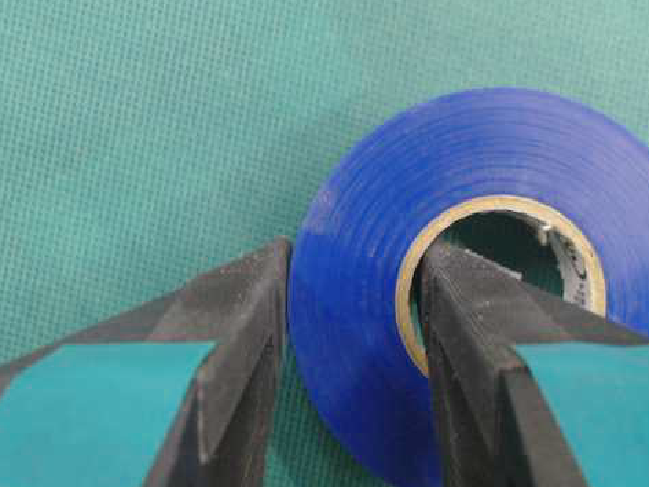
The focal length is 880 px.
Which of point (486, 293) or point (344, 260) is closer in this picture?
point (486, 293)

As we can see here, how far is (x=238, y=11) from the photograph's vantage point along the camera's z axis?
6.73 inches

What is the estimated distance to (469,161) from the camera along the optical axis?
14.6 centimetres

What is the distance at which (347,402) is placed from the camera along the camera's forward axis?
0.15 metres

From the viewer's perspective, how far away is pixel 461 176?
0.15 meters

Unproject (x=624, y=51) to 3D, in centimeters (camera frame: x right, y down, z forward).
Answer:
(5.9, -3.8, 17.2)

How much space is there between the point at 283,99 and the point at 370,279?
4.5 cm

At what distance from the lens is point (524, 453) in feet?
0.25

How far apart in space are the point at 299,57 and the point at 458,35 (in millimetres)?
32

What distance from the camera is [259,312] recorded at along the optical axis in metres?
0.13

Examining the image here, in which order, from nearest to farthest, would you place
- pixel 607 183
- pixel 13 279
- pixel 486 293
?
pixel 486 293 → pixel 607 183 → pixel 13 279

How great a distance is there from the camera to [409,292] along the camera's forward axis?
14.7 cm

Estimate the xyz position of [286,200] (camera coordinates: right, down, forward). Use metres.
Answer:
(-0.007, -0.008, 0.171)

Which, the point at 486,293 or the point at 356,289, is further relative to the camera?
the point at 356,289

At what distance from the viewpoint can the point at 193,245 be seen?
17.1 centimetres

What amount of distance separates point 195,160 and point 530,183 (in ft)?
0.21
